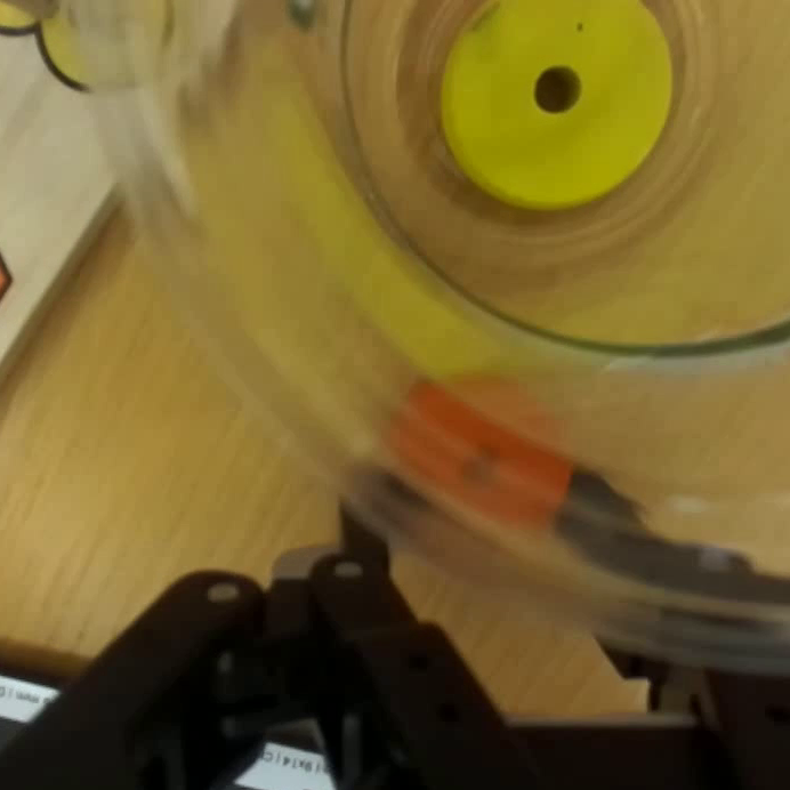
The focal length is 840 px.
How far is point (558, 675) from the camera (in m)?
0.179
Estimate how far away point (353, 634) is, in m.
0.104
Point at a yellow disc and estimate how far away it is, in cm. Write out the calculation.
Position in the image: (580, 138)
Endpoints: (441, 106), (669, 106)
Apparent size = 669 - 441 = 228 px
True size ≈ 3.7 cm
Depth = focal length × true size / apparent size = 840 × 3.7 / 228 = 13.6 cm
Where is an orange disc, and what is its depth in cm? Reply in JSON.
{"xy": [483, 440], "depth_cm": 16.4}
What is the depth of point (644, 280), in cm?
15.4
